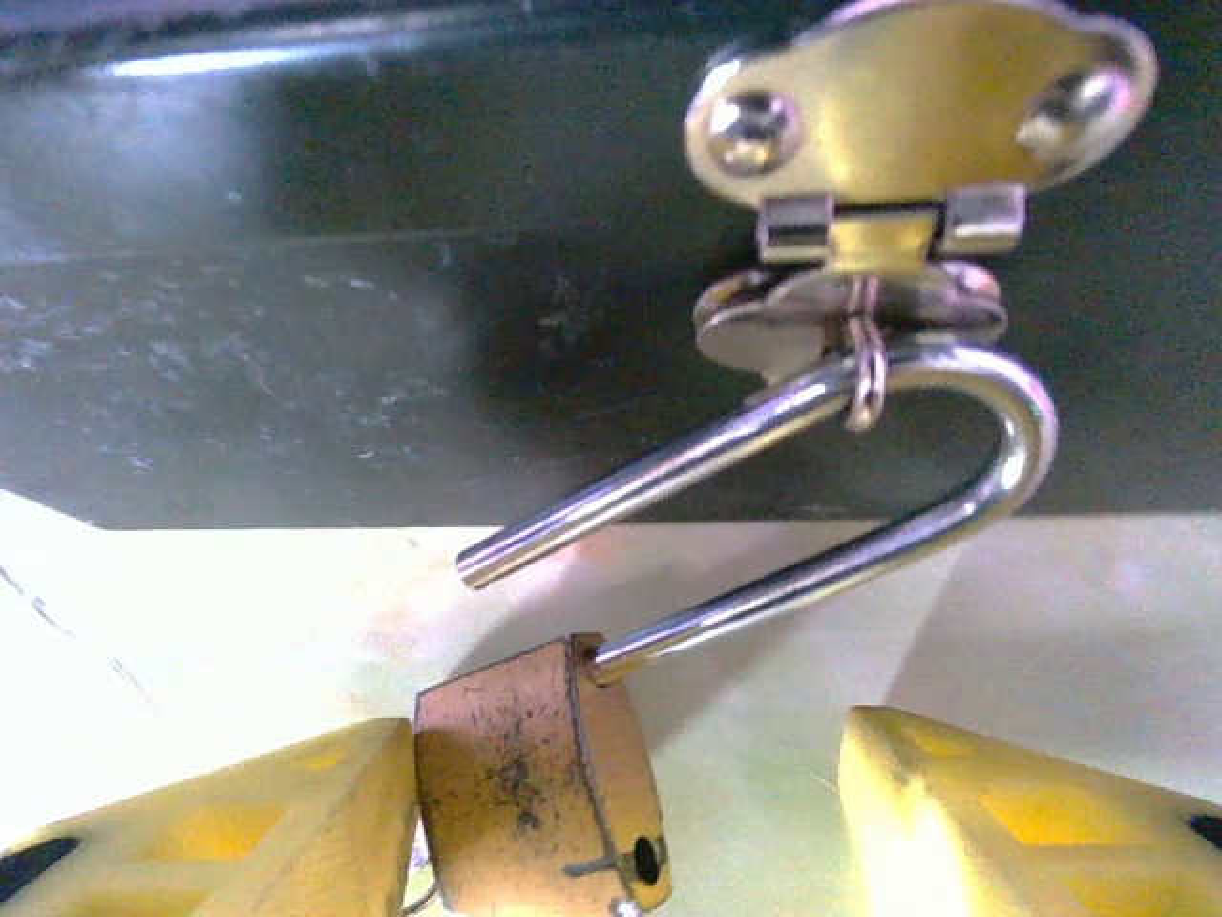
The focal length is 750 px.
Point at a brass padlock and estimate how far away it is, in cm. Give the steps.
Pixel: (526, 793)
Edge pixels: (420, 814), (650, 766)
Span in pixels = sqrt((650 - 420)^2 + (814 - 766)^2) = 235 px
True span ≈ 2.8 cm
Distance = focal length * true span / span in pixels = 750 * 2.8 / 235 = 8.9 cm
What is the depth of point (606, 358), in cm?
7.3
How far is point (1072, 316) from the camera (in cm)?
6.5
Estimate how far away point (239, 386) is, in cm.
8.0
